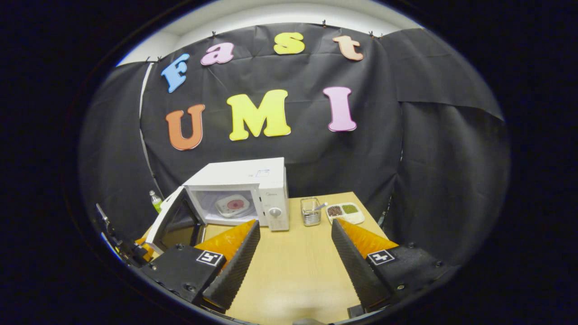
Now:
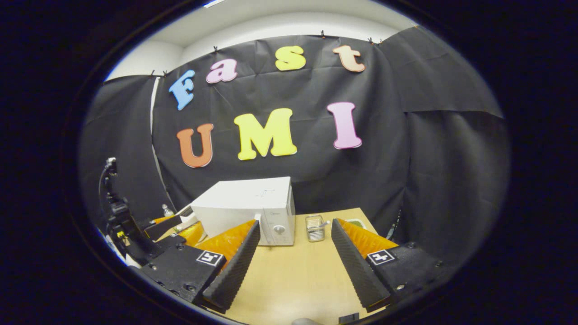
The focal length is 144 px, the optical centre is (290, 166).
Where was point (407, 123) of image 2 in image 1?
[401, 112]
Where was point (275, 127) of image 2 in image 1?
[269, 108]
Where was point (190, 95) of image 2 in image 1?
[183, 78]
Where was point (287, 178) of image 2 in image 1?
[281, 159]
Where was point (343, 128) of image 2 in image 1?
[339, 112]
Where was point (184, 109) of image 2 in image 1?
[174, 92]
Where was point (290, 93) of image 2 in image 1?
[286, 76]
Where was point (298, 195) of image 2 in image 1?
[291, 176]
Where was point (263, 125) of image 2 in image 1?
[256, 106]
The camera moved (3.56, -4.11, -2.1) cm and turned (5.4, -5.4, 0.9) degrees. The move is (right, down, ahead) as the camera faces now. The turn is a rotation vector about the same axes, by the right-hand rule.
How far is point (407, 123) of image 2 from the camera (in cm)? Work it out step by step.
Same point in image 1: (401, 112)
Lens distortion: too large to triangulate
Estimated depth: about 68.1 cm
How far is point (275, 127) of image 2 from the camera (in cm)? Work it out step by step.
Same point in image 1: (269, 108)
Lens distortion: too large to triangulate
Estimated depth: about 79.2 cm
